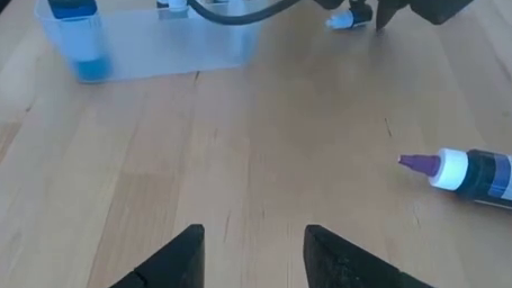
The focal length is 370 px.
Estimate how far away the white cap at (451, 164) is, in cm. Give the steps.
Physical size: about 2.6 cm
Edges: (443, 188), (457, 151)
Apparent size = sqrt((457 - 443)^2 + (188 - 151)^2) = 40 px
Distance from the camera = focal length * physical size / apparent size = 370 * 2.6 / 40 = 24.1 cm
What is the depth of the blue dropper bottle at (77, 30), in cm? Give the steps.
Physical size: about 3.1 cm
Edges: (63, 35), (100, 23)
Apparent size = sqrt((100 - 63)^2 + (35 - 23)^2) = 39 px
Distance from the camera = focal length * physical size / apparent size = 370 * 3.1 / 39 = 29.4 cm
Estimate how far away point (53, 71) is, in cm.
34.0
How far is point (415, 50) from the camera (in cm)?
35.9
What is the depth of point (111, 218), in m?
0.249
